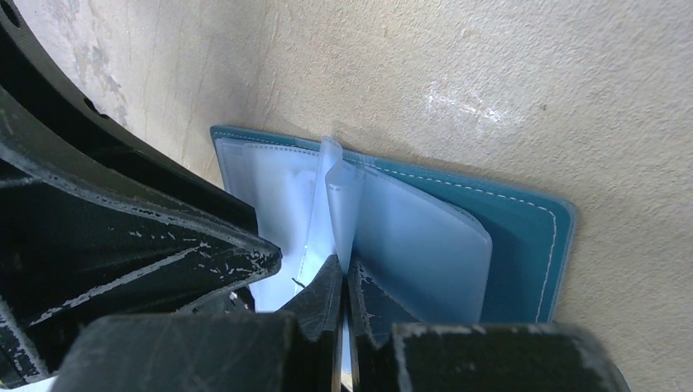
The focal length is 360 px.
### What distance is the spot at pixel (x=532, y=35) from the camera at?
80 millimetres.

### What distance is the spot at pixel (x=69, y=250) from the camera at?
107 millimetres.

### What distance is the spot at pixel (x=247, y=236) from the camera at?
134 millimetres.

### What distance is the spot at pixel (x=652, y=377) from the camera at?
91 millimetres.

